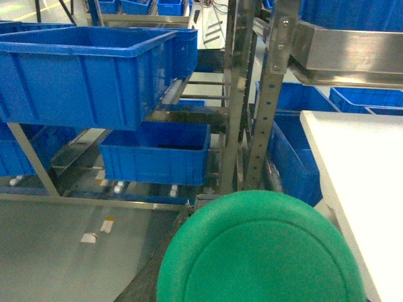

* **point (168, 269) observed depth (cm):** 6.9
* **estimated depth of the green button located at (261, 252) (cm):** 7.0
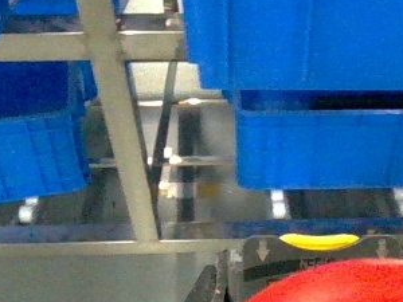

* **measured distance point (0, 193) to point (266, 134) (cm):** 47.6
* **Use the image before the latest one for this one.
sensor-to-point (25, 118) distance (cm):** 55.7
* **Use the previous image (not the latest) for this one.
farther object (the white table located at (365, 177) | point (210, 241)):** white table located at (365, 177)
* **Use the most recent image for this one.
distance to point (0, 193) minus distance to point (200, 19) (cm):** 54.5
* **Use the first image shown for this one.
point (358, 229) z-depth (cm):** 35.1
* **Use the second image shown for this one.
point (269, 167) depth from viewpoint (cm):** 95.6
